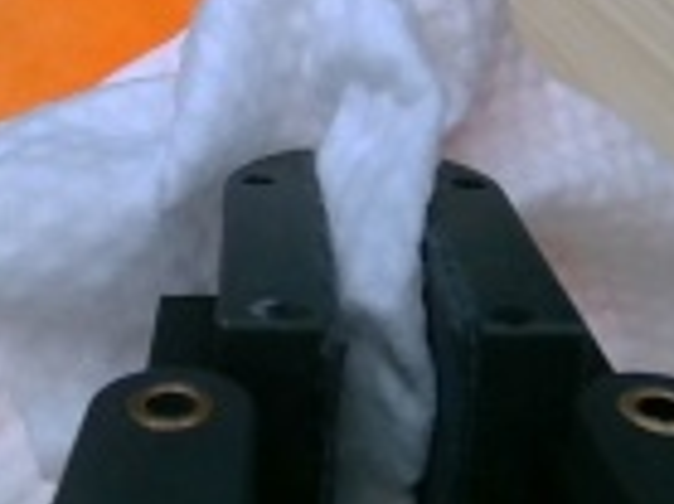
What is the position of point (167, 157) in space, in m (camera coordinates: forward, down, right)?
(0.096, -0.009, -0.016)

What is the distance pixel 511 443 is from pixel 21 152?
1.98 inches

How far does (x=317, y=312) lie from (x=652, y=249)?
69mm

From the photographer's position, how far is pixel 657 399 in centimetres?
7.3

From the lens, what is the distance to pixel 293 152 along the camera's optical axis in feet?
0.340

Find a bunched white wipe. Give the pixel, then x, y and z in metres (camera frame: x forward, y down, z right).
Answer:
(312,138), at (0.106, -0.012, -0.003)

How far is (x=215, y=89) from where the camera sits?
0.097 m

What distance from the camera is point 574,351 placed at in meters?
0.076

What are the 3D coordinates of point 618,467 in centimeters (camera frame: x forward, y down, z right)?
(6.7, 1.3, 1.7)

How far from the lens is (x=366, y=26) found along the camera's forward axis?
0.105 m

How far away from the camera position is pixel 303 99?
0.105 metres

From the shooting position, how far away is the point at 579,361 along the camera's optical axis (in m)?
0.077

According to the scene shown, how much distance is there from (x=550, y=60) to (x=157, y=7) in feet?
0.539

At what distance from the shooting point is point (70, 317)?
0.312 ft
